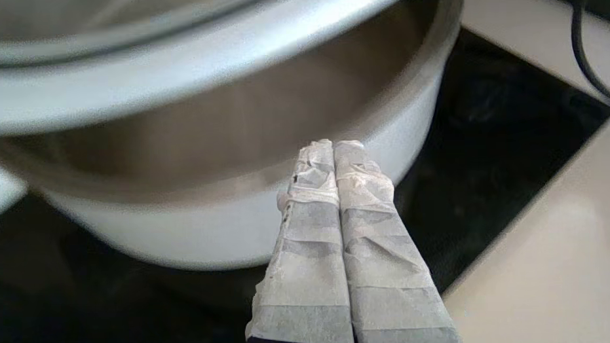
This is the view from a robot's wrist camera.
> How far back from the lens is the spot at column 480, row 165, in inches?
12.4 inches
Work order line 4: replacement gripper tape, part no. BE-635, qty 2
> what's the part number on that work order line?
BE-635
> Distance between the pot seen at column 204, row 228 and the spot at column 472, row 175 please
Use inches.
7.8 inches
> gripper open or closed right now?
It's closed, with the two taped fingers pressed together.
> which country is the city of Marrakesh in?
Morocco
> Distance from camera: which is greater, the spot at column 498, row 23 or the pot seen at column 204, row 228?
the spot at column 498, row 23
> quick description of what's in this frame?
A blurry close-up of a gripper with two grey-taped fingers in front of a large white pot with its lid tilted, on a glossy black surface with a pale counter around it.
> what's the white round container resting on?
It's sitting on a dark, shiny surface.
